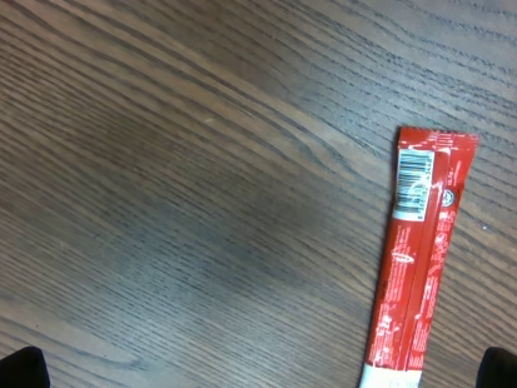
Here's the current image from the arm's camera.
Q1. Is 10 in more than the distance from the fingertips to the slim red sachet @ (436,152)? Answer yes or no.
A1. yes

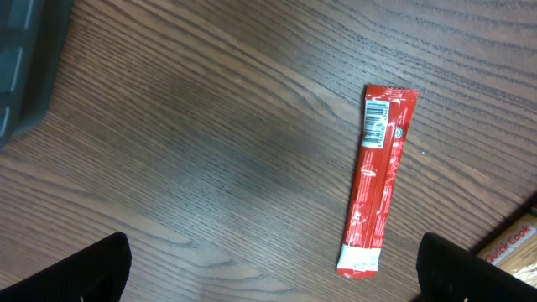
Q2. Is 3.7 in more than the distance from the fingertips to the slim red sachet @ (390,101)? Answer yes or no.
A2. no

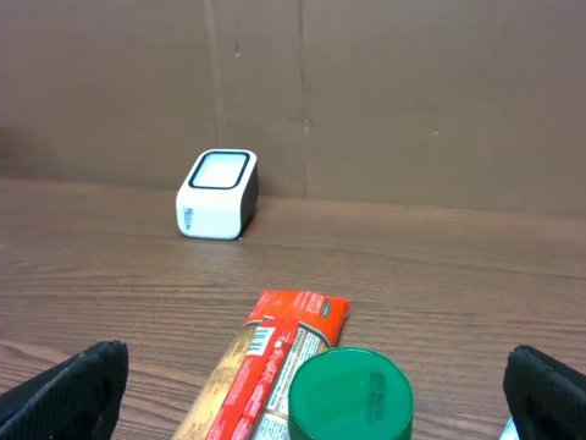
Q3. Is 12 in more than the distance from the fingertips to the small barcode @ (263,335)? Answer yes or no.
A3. yes

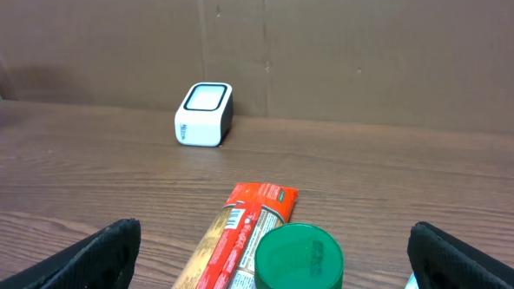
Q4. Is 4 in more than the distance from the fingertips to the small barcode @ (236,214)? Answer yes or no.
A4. no

